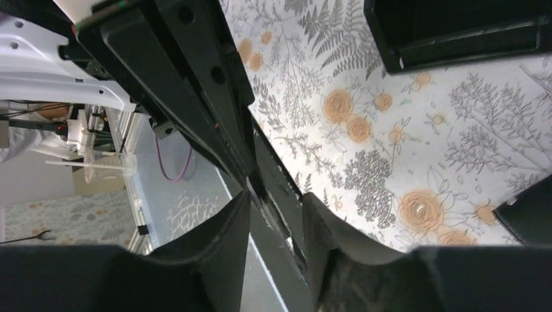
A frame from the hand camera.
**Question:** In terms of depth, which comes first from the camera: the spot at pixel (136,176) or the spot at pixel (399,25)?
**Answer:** spot at pixel (399,25)

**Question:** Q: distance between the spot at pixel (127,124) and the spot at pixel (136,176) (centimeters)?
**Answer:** 18.3

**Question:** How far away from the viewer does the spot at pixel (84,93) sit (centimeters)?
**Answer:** 37.8

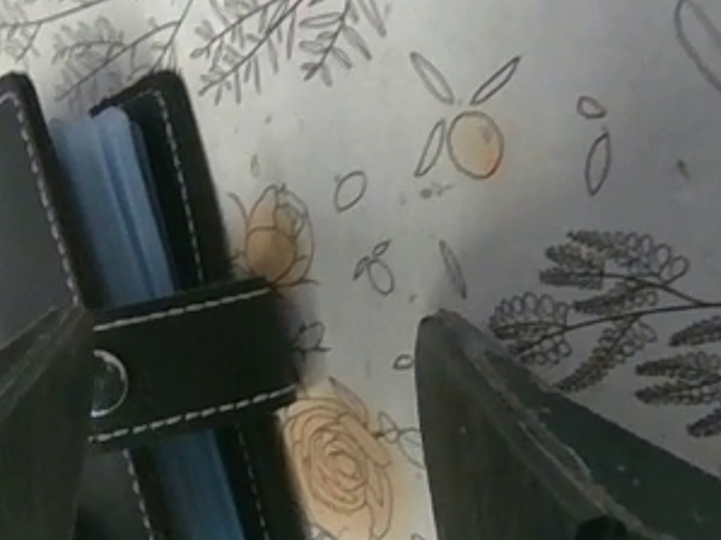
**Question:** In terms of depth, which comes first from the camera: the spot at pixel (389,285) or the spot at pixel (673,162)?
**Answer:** spot at pixel (673,162)

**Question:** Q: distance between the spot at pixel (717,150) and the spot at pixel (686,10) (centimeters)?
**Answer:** 1.6

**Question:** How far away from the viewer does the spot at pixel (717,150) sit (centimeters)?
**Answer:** 12.0

